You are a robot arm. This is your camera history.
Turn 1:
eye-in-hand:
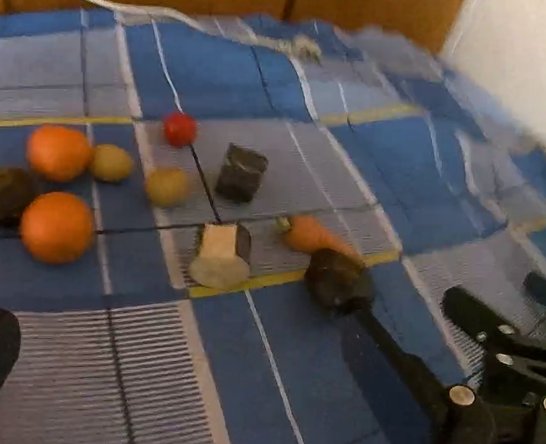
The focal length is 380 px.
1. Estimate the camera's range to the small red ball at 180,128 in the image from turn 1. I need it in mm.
266 millimetres.
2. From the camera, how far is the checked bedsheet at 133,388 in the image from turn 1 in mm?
162 millimetres.
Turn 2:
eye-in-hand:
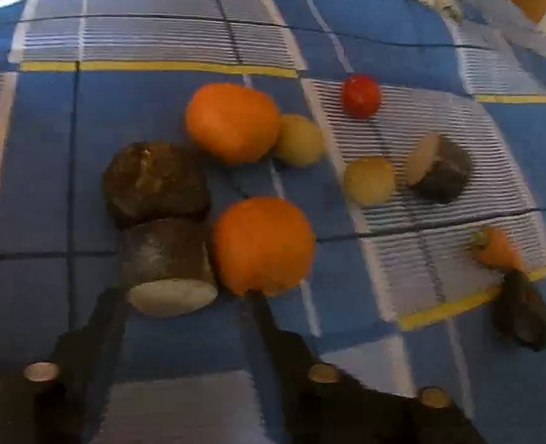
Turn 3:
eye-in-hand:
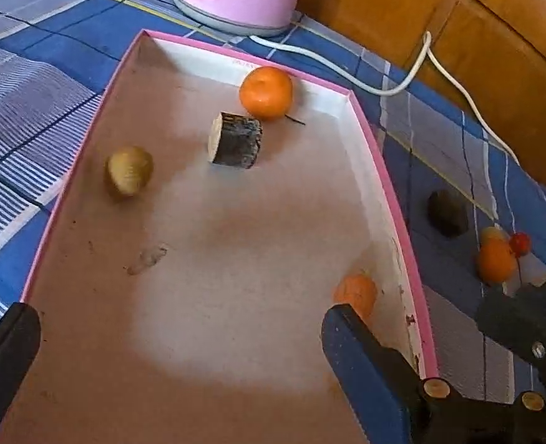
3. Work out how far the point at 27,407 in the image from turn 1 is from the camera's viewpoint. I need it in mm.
134 millimetres.
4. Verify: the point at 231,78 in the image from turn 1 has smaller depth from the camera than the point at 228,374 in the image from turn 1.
No.
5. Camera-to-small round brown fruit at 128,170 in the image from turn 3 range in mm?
178 millimetres.
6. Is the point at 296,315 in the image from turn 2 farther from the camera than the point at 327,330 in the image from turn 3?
Yes.
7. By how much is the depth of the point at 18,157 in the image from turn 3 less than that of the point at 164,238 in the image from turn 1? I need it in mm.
48 millimetres.
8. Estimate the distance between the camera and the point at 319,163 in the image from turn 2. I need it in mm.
195 millimetres.
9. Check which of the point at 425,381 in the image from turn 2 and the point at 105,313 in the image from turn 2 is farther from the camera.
The point at 425,381 in the image from turn 2.
